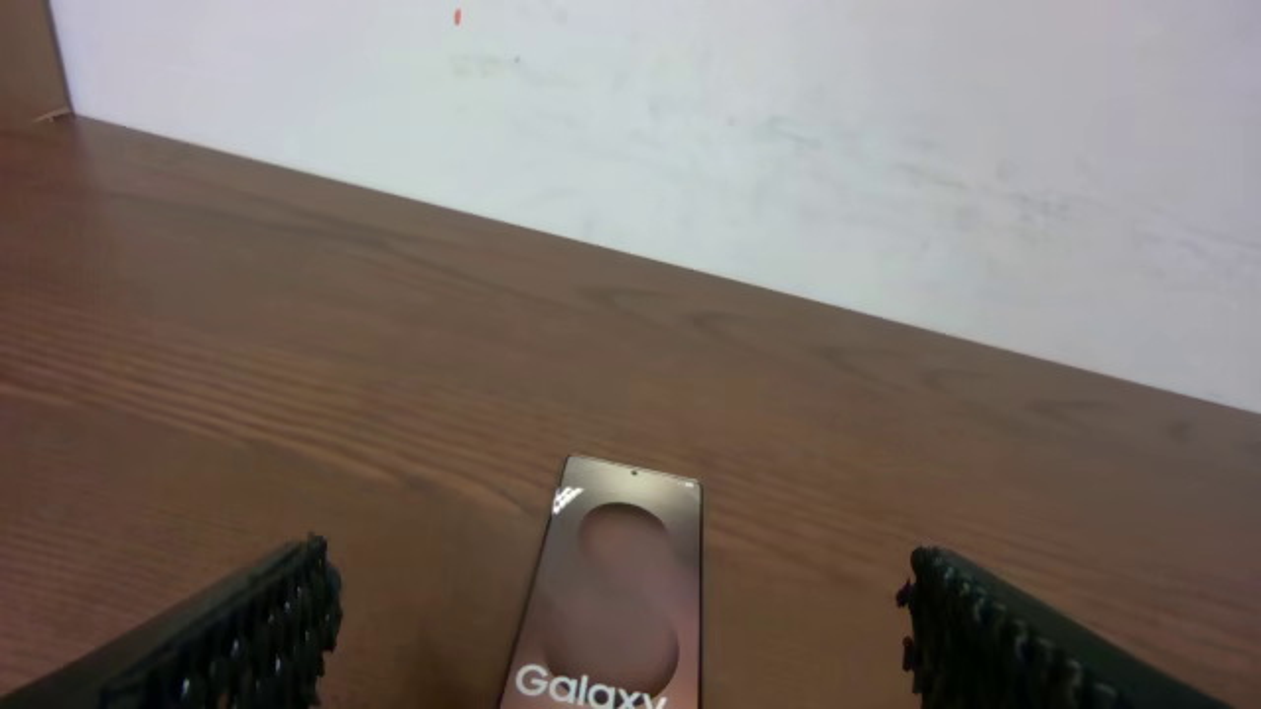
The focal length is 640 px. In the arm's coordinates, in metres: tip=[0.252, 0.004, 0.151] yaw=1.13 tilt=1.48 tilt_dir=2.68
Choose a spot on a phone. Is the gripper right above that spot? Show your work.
Phone: at (605, 650)
Going straight down, the gripper lands: below the picture
Gap right in the picture ≈ 0.026 m
Gap up in the picture ≈ 0.092 m
Picture right, in the arm's axes = (cos(yaw), sin(yaw)) = (cos(1.13), sin(1.13)) = (0.427, 0.904)
Picture up, in the arm's axes = (-sin(yaw), cos(yaw)) = (-0.904, 0.427)
Move = gap right * picture right + gap up * picture up = 0.026 * (0.427, 0.904) + 0.092 * (-0.904, 0.427) = (-0.072, 0.063) m
Target = tip + move = (0.252, 0.004) + (-0.072, 0.063) = (0.180, 0.067) m
Distance to move = sqrt((-0.072)^2 + 0.063^2) = 0.096 m
Lined up (within 0.02 m)? 0.096 >= 0.02, so no
